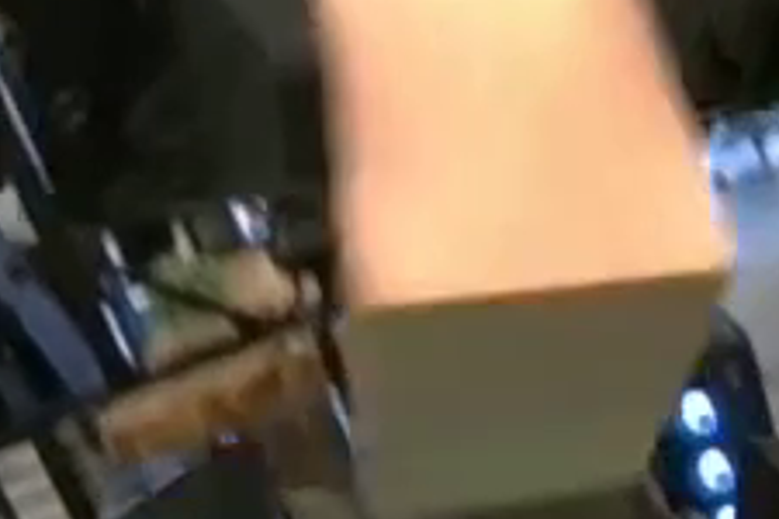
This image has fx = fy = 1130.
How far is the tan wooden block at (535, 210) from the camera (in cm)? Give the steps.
Real span ≈ 3.1 cm
Endpoints: (336, 230), (708, 193)
Span in the image = √((708 − 336)² + (230 − 193)²) = 374 px
Depth = focal length × real span ÷ span in the image = 1130 × 3.1 ÷ 374 = 9.4 cm
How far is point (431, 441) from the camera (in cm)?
10.3
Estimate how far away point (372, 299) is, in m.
0.087
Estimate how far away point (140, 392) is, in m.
1.696
